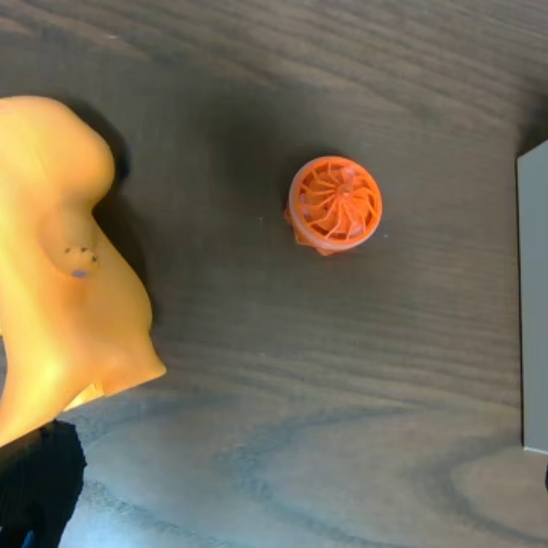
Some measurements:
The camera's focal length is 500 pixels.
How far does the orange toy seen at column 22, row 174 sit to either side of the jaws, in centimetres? left by 11.4
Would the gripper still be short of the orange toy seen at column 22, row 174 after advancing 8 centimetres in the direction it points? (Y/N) Y.
